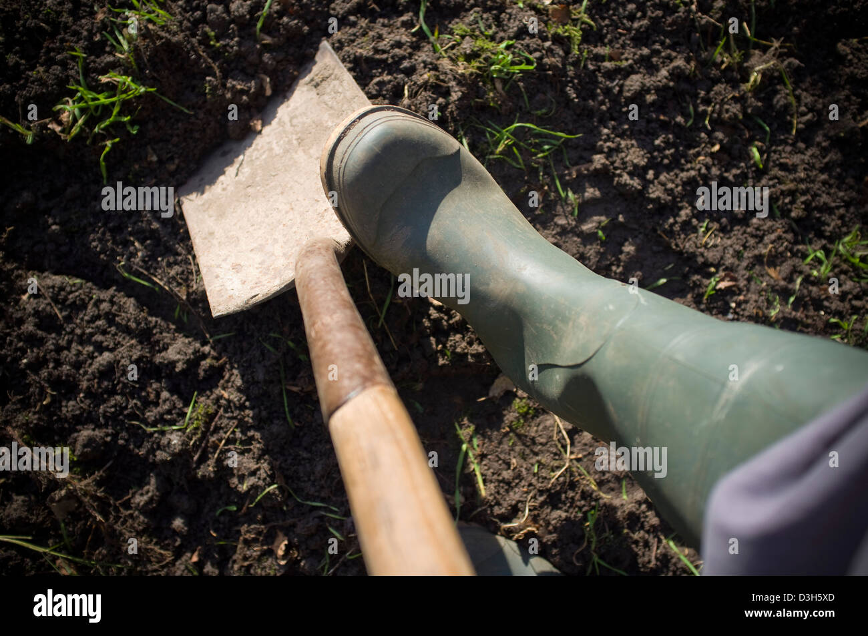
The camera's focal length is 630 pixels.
**Give me the range from the camera to the garden spade. (Unit: inches) Round it. Spell it out.**
eighteen inches

**What's the distance from my viewpoint to the spot at [408, 378]? (Unit: inches) Round it. Spell it out.**
twenty inches

**How far does the spot at [213, 526] lie from the point of view of this shot? (Unit: inches) Round it. Spell it out.**
nineteen inches

**What distance is the spot at [100, 380] from the camera at? (Unit: inches) Round it. Spell it out.**
nineteen inches

